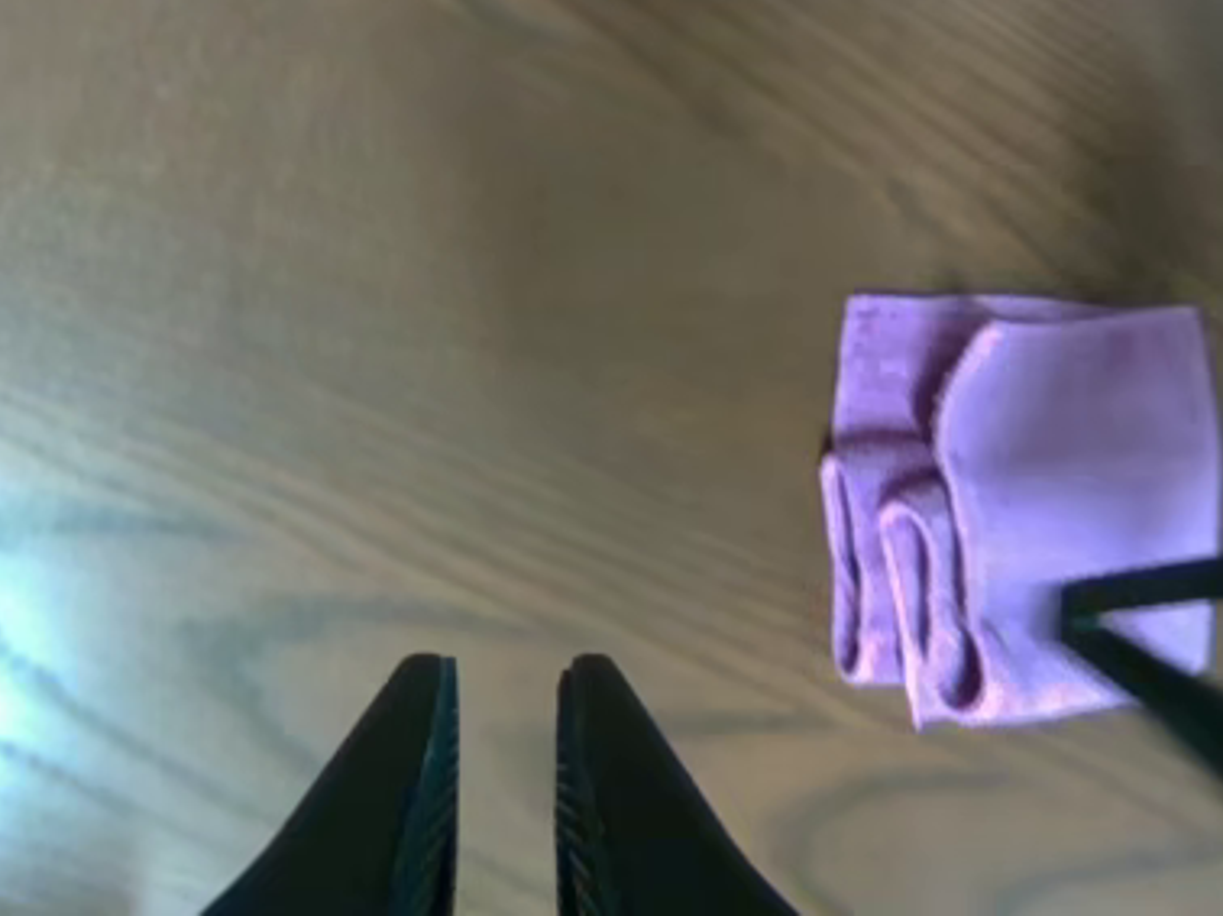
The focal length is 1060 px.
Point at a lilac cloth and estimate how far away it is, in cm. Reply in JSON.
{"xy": [1020, 464], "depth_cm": 39.2}
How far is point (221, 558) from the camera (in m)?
0.324
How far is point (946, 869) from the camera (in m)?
0.388
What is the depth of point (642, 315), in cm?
36.1
